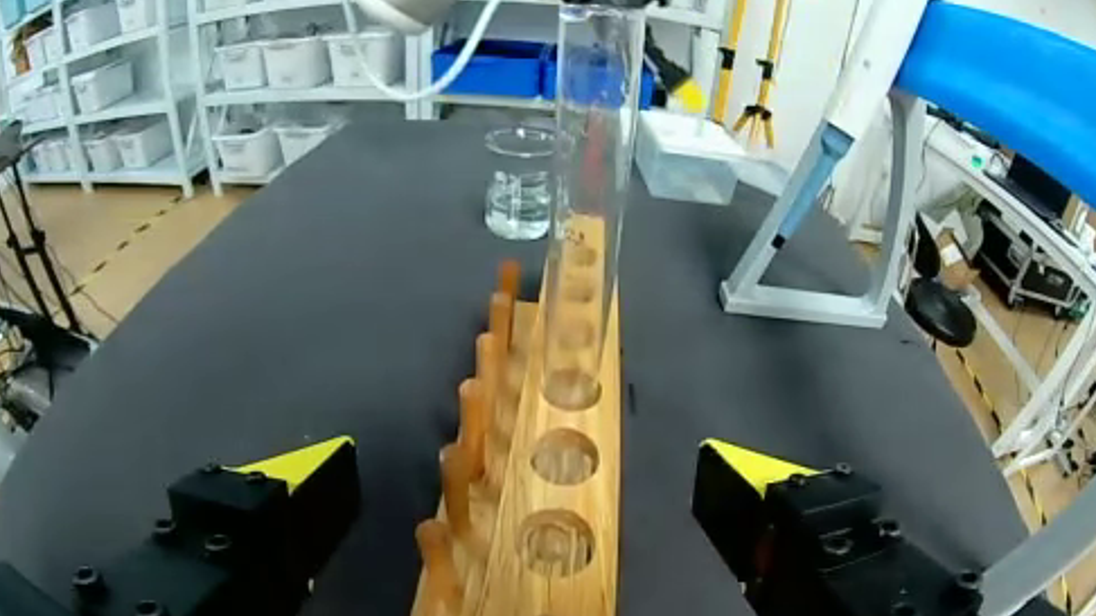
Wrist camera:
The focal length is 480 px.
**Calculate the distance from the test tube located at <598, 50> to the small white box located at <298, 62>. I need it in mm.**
About 2069mm apart.

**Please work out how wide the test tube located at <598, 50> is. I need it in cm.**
roughly 1.8cm

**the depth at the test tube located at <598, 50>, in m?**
Roughly 0.096m from the viewpoint.

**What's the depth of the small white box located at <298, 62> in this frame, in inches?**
66.6in or so.

